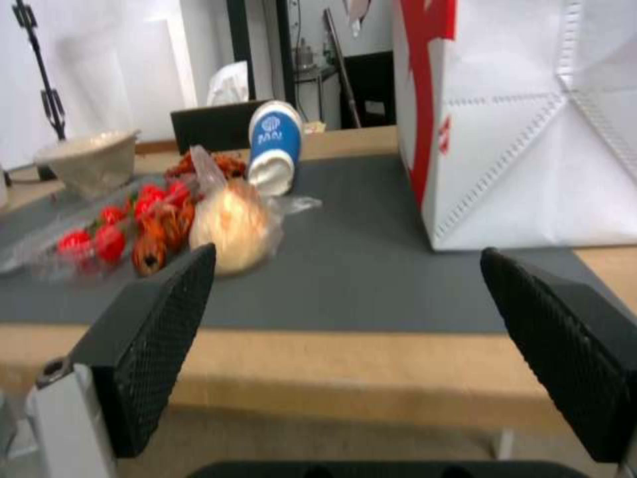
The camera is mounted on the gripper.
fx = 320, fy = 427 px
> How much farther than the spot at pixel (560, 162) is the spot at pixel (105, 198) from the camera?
25.1 cm
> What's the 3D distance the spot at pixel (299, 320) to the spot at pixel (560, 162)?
22.6 cm
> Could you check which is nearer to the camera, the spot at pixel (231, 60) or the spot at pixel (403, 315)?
The spot at pixel (403, 315)
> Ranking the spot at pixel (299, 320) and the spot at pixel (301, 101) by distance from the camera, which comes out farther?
The spot at pixel (301, 101)
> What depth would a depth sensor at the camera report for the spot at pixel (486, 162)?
25.8 cm
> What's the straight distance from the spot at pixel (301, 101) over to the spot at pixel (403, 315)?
171.4 cm
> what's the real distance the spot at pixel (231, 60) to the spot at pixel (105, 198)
64.2 cm
